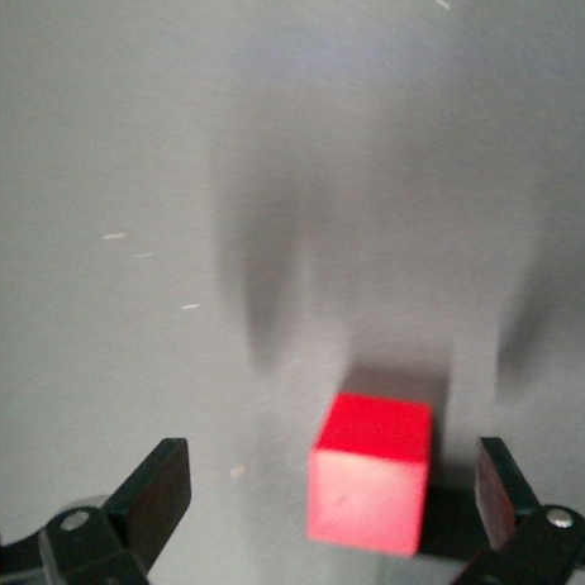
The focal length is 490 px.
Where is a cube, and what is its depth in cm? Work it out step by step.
Location: (370, 452)
Opposite edges: (358, 547), (377, 397)
Apparent size = sqrt((377 - 358)**2 + (547 - 397)**2) = 151 px
Actual size ~ 4.6 cm
Depth = focal length * actual size / apparent size = 490 * 4.6 / 151 = 14.9 cm
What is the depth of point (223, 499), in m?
0.191
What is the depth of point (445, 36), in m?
0.137
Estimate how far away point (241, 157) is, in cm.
15.5
